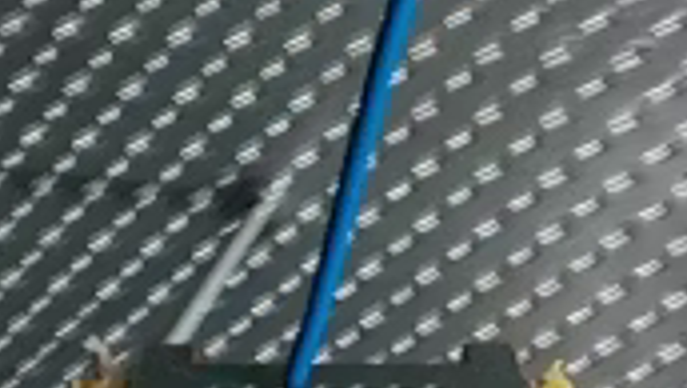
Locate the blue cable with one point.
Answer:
[385,78]

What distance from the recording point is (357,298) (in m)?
0.416

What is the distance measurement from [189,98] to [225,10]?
0.111 feet

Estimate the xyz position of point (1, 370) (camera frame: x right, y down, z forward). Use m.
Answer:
(-0.135, 0.069, 0.469)

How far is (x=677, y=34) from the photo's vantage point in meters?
0.354

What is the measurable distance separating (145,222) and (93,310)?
47 millimetres

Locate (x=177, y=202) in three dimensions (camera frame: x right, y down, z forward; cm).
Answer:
(-5.8, 0.3, 41.7)

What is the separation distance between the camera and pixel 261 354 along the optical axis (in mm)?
437

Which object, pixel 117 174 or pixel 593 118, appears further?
pixel 117 174

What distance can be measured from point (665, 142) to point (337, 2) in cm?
10.8

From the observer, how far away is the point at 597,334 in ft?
1.314

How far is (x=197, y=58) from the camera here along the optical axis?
1.287 ft

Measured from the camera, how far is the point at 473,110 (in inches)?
14.87

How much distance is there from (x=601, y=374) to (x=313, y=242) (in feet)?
0.351

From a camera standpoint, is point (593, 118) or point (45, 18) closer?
point (593, 118)

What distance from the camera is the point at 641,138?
369 mm

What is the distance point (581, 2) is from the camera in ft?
1.170
